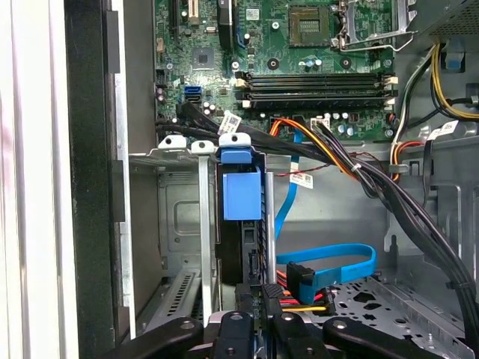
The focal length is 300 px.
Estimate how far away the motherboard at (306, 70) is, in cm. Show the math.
True size ≈ 24.7 cm
Opposite edges: (156, 70), (393, 70)
Size in the image = 393 - 156 = 237 px
Distance from the camera = focal length × true size / size in the image = 300 × 24.7 / 237 = 31.3 cm
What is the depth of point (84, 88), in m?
0.147
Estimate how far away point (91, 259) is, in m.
0.149
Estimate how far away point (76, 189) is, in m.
0.148
